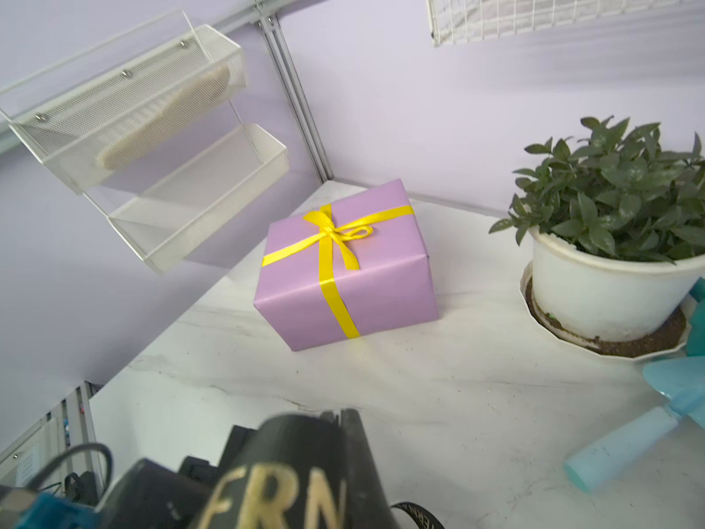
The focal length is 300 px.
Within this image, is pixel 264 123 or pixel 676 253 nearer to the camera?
pixel 676 253

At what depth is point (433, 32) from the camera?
27.3cm

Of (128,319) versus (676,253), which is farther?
(128,319)

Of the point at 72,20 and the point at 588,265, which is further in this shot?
the point at 72,20

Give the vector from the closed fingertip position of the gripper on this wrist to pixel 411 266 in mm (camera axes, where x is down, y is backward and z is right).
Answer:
(-48, -270, 75)

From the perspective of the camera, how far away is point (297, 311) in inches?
16.00

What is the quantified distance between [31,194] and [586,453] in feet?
2.605

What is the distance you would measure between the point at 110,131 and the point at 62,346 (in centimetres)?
41.4

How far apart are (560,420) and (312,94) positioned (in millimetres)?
728

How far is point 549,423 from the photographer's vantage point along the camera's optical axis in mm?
331

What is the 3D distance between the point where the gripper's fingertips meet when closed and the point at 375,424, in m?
0.317

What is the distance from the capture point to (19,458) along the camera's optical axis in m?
0.505

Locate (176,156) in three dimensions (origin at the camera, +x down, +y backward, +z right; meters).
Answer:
(-0.204, -0.574, -0.358)

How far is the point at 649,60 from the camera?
33.1 cm

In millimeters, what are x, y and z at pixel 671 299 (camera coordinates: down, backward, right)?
(31, -301, 303)

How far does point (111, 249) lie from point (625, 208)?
74.6cm

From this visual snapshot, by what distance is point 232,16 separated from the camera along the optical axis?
0.573 m

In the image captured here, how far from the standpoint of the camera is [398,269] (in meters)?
0.368

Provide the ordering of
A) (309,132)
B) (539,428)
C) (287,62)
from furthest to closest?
(309,132), (287,62), (539,428)

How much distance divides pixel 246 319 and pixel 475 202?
498 mm

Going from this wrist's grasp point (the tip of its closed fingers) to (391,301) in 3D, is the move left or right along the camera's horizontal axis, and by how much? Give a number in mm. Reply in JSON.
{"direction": "right", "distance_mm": 56}

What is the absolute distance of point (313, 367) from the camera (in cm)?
45.8

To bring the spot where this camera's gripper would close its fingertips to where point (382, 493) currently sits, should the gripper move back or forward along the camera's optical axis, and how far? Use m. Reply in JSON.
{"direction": "back", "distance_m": 0.032}

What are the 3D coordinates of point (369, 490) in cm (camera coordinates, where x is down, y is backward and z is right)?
(4.5, -6.4, 0.3)

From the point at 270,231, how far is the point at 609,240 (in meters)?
0.424

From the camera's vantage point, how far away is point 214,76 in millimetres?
457

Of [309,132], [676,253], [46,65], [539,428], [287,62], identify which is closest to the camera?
[676,253]
